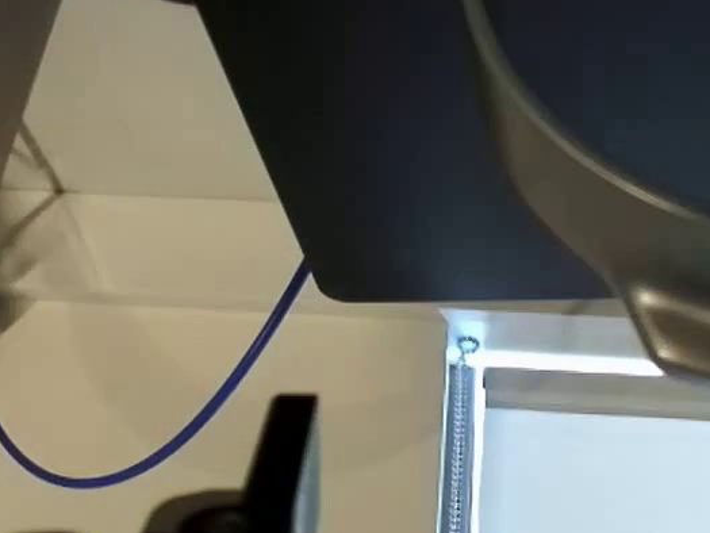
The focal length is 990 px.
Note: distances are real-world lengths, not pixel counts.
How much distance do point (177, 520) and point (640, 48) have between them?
0.195 m

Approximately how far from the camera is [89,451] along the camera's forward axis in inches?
30.66

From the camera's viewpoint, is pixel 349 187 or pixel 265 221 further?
pixel 265 221

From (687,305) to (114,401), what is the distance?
2.290ft

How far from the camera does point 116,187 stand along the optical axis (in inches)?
34.09

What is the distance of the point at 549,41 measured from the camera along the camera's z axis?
263 mm

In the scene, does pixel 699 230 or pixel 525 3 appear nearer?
pixel 699 230

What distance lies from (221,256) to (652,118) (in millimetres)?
600

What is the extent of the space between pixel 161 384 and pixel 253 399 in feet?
0.259

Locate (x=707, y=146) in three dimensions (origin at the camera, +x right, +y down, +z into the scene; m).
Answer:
(0.103, -0.035, 0.289)

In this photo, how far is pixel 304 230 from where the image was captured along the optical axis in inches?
13.81

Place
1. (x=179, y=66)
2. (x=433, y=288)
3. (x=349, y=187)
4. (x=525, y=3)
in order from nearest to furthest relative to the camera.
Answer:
1. (x=525, y=3)
2. (x=349, y=187)
3. (x=433, y=288)
4. (x=179, y=66)

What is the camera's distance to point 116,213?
87.1cm

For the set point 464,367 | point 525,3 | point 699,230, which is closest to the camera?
point 699,230

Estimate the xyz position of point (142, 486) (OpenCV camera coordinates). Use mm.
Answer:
(-161, 168, 753)

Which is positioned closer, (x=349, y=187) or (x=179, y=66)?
(x=349, y=187)

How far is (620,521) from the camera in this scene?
788 mm

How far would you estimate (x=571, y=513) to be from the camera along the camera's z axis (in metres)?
0.793

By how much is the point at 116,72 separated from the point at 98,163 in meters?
0.117

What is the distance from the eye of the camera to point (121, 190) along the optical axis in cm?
86.9

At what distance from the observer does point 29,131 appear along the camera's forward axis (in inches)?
32.05

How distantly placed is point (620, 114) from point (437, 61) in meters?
0.054

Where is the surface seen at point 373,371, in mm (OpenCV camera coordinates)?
(15, 84, 790)
